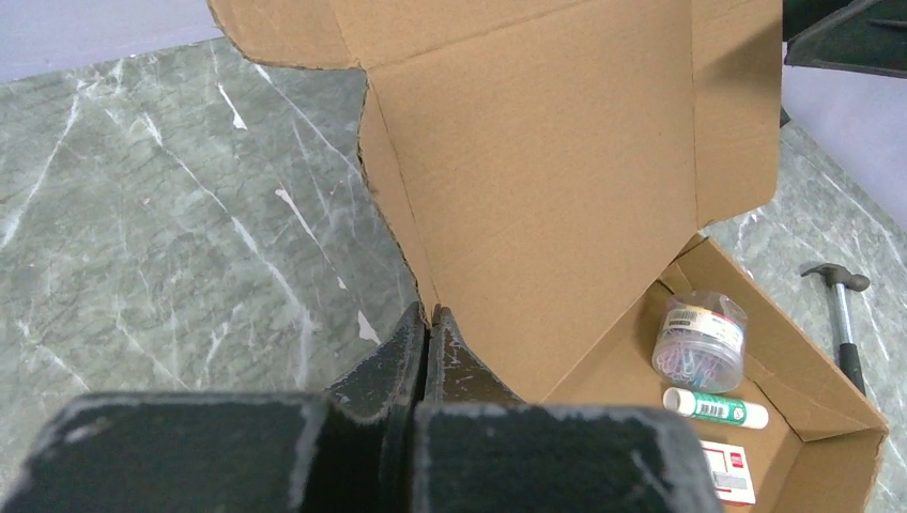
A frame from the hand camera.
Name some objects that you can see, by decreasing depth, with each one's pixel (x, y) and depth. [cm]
claw hammer: [836, 277]; 45.2 cm
white green glue stick: [697, 405]; 33.3 cm
clear plastic jar: [701, 345]; 32.2 cm

